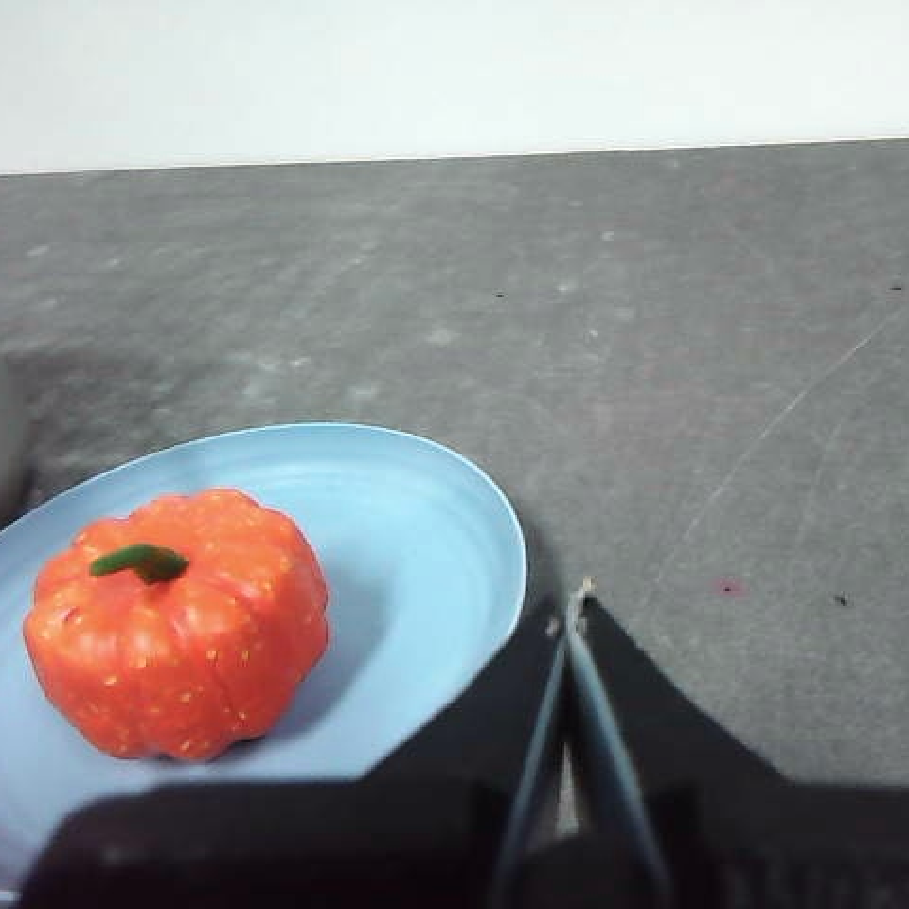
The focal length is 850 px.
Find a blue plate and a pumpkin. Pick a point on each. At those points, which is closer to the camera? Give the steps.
Blue plate: at (415, 538), depth ≈ 32.3 cm
Pumpkin: at (177, 629), depth ≈ 22.3 cm
Compare the depths: 22.3 < 32.3
Closer: pumpkin
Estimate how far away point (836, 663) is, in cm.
26.5
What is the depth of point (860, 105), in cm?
69.0
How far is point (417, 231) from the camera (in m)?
0.604
